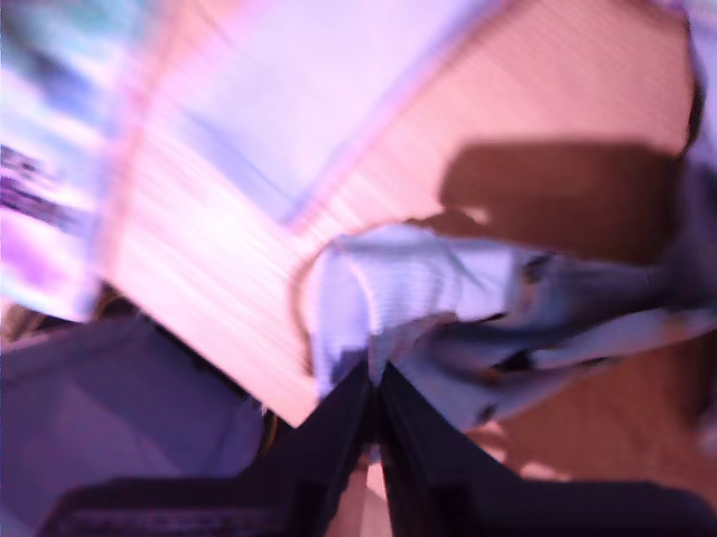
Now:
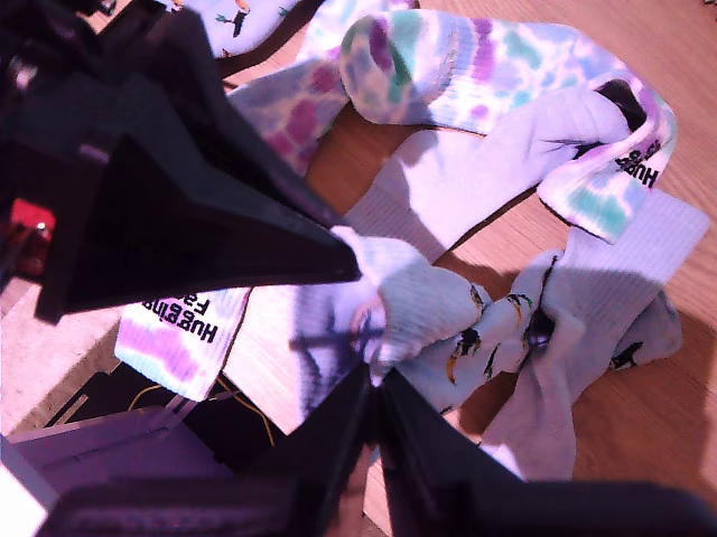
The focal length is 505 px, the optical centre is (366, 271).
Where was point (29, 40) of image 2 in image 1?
moved
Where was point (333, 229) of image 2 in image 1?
moved
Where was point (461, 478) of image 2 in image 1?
on the gripper
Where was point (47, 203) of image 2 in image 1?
moved
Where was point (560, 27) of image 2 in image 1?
out of view
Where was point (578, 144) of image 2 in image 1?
out of view
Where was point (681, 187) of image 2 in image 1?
out of view
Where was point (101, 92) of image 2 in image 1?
moved
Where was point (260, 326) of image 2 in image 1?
[149, 204]
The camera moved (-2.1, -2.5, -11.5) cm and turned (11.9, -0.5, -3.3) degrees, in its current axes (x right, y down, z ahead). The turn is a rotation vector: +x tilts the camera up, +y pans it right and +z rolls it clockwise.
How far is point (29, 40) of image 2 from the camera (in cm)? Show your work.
Same point in image 1: it moved, so can't triangulate
Depth by eye ≈ 10.9 cm
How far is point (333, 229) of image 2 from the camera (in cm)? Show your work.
Same point in image 1: it moved, so can't triangulate
Depth by eye ≈ 15.7 cm
